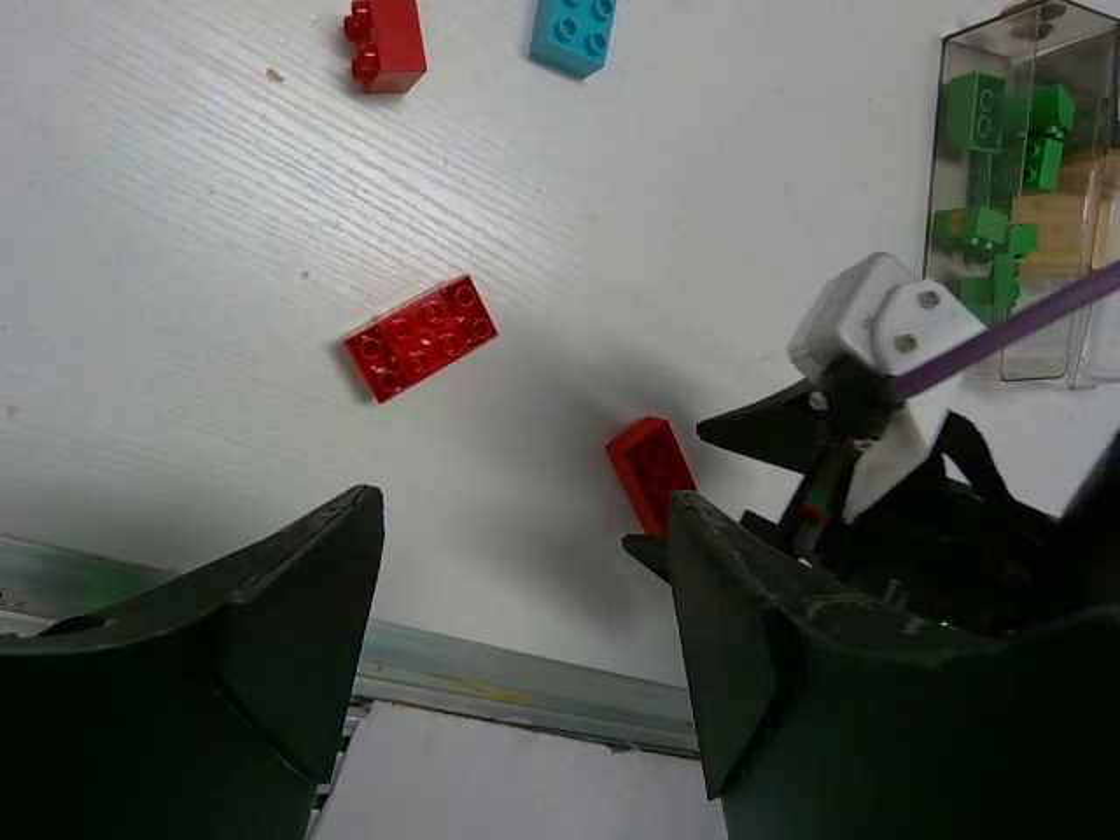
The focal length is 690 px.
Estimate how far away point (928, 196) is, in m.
0.467
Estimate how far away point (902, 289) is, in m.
0.204
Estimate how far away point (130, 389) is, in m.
0.270
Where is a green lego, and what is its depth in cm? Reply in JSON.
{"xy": [973, 95], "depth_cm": 43.9}
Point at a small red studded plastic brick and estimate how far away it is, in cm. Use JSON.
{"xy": [648, 455], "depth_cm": 36.6}
